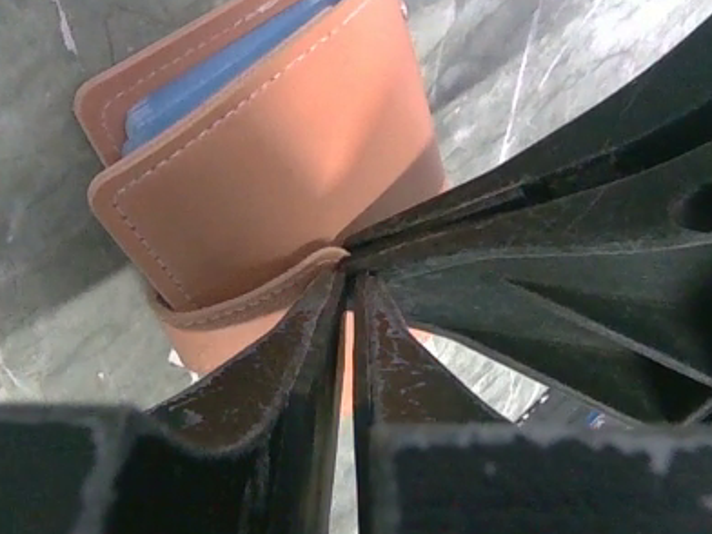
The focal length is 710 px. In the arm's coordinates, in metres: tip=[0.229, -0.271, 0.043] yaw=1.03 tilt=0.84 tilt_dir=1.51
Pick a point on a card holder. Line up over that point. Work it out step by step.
Card holder: at (237, 206)
Going straight down, the gripper lands at: (383, 292)
Error right in the picture ≈ -0.021 m
Error up in the picture ≈ 0.021 m
Picture right, in the arm's axes = (cos(yaw), sin(yaw)) = (cos(1.03), sin(1.03)) = (0.515, 0.857)
Picture up, in the arm's axes = (-sin(yaw), cos(yaw)) = (-0.857, 0.515)
Move = error right × picture right + error up × picture up = -0.021 × (0.515, 0.857) + 0.021 × (-0.857, 0.515) = (-0.029, -0.007) m
Goal = tip + move = (0.229, -0.271) + (-0.029, -0.007) = (0.200, -0.278) m
Length of the move = √((-0.029)² + (-0.007)²) = 0.030 m
Lined up to begin with (within 0.02 m)? 0.030 ≥ 0.02, so no
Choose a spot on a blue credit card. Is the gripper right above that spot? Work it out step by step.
Blue credit card: at (168, 106)
Going straight down, the gripper lands at: (383, 292)
Error right in the picture ≈ -0.027 m
Error up in the picture ≈ 0.041 m
Picture right, in the arm's axes = (cos(yaw), sin(yaw)) = (cos(1.03), sin(1.03)) = (0.515, 0.857)
Picture up, in the arm's axes = (-sin(yaw), cos(yaw)) = (-0.857, 0.515)
Move = error right × picture right + error up × picture up = -0.027 × (0.515, 0.857) + 0.041 × (-0.857, 0.515) = (-0.049, -0.002) m
Goal = tip + move = (0.229, -0.271) + (-0.049, -0.002) = (0.180, -0.273) m
Length of the move = √((-0.049)² + (-0.002)²) = 0.049 m
Lined up (within 0.02 m)? 0.049 ≥ 0.02, so no
